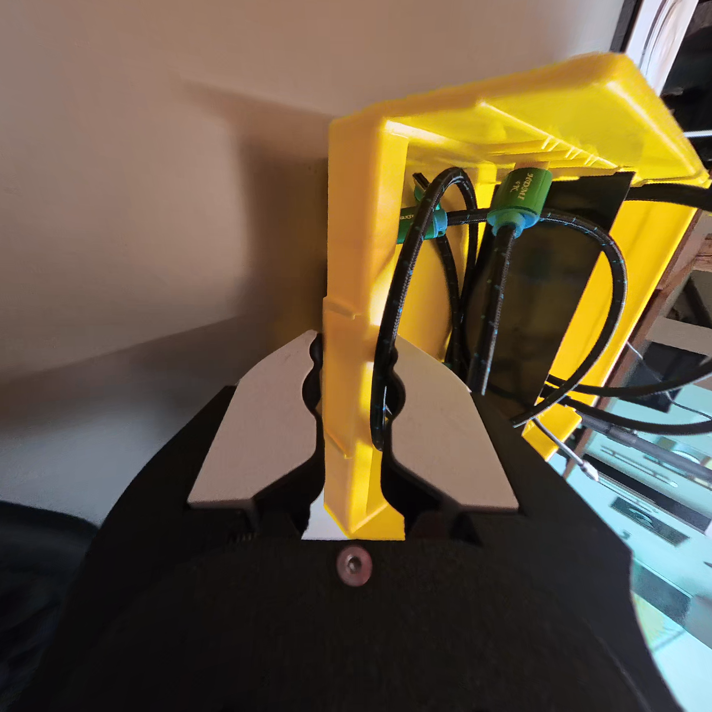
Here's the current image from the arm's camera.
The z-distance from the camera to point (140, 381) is 12.0 cm.
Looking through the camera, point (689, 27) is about 219.3 cm away.
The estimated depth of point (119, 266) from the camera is 10.2 cm.
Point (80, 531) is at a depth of 12.2 cm.
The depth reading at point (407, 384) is 9.7 cm.
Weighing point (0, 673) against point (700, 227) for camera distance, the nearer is point (0, 673).
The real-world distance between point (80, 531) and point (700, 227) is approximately 193.4 cm.
